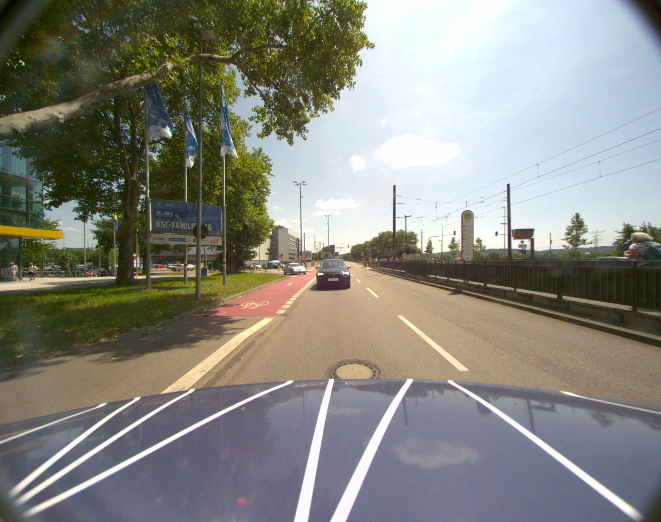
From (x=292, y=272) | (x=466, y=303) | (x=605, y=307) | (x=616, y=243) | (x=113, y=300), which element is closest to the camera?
(x=605, y=307)

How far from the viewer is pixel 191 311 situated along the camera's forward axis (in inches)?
296

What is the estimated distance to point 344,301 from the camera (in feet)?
30.8

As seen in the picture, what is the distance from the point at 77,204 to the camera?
17.2 meters

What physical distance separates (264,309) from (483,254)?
209 ft

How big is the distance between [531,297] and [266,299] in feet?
30.7

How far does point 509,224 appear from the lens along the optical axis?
23.5 m

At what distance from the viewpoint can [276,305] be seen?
8740mm

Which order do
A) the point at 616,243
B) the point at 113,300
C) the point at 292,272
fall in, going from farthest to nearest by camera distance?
the point at 616,243 → the point at 292,272 → the point at 113,300

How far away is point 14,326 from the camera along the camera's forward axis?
17.7 feet

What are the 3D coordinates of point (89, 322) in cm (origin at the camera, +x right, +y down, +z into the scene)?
(-586, 142, 562)

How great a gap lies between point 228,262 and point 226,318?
23.8 meters

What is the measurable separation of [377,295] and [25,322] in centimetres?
1089

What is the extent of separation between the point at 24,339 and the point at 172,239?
741cm

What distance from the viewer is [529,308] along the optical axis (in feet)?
21.2

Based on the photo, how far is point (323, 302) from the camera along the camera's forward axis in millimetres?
8985

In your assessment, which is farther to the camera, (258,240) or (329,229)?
(329,229)

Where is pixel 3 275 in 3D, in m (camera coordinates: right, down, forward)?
(-31.74, 1.16, 22.46)

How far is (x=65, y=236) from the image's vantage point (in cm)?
2507

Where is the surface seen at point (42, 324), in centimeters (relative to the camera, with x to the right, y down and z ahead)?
(-710, 148, 569)

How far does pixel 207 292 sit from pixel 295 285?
6106 mm

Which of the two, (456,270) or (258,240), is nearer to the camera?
(456,270)
